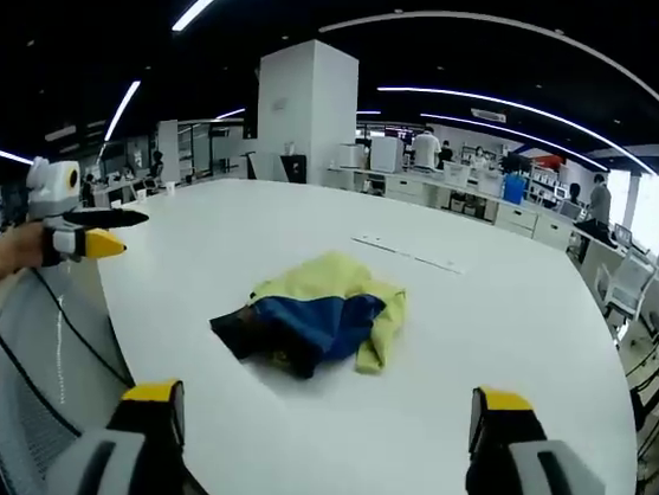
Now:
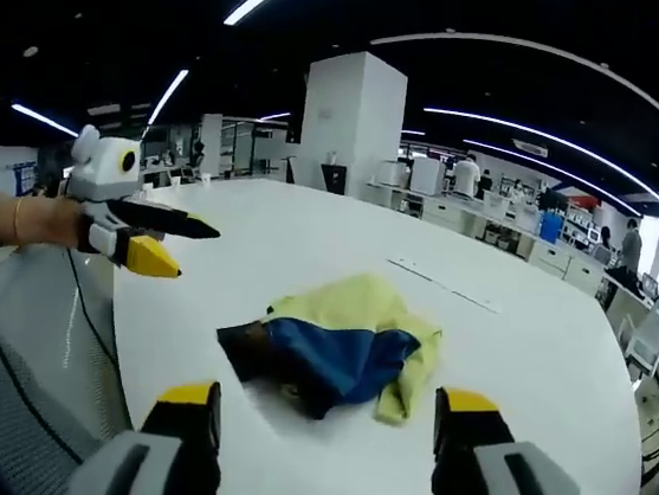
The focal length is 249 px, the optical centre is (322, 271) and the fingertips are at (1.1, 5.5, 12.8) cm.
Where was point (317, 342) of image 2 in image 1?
[297, 312]
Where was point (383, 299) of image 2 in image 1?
[349, 270]
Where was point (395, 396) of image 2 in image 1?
[371, 350]
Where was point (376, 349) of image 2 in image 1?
[347, 313]
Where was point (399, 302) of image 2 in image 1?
[363, 271]
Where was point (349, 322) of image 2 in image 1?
[321, 293]
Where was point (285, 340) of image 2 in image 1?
[271, 313]
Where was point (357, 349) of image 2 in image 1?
[331, 314]
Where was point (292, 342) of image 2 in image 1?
[277, 313]
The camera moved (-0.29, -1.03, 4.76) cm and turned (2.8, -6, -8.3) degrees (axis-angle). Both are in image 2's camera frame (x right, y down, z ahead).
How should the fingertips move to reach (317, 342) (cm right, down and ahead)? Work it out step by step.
In image 1: (297, 312)
Lens distortion: too large to triangulate
Depth ≈ 22.4 cm
Right of the camera ≈ -0.5 cm
Down from the camera ≈ 6.6 cm
From the fingertips = (right, down, depth) − fingertips = (-0.5, 6.6, 22.4) − (1.1, 5.5, 12.8) = (-1.6, 1.1, 9.6) cm
Between the fingers? no
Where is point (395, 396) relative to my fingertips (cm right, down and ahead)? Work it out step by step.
In image 1: (371, 350)
Lens distortion: too large to triangulate
Depth ≈ 23.5 cm
Right of the camera ≈ 7.8 cm
Down from the camera ≈ 13.3 cm
From the fingertips = (right, down, depth) − fingertips = (7.8, 13.3, 23.5) − (1.1, 5.5, 12.8) = (6.7, 7.8, 10.7) cm
Between the fingers? no
